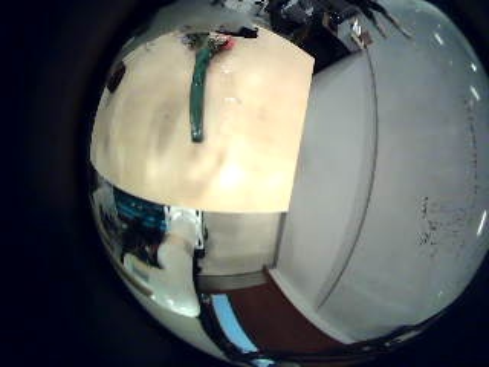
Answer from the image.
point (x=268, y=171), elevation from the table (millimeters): 0
